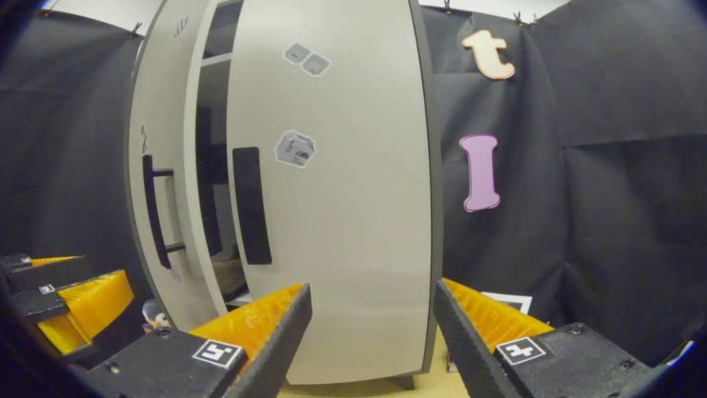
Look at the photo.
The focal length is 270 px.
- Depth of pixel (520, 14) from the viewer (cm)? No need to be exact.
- 67 cm.
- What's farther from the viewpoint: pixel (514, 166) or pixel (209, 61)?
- Pixel (514, 166).
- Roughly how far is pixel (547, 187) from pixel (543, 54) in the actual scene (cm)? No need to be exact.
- 63 cm.
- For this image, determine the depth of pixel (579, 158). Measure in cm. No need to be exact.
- 70 cm.
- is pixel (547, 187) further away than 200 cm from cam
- No.
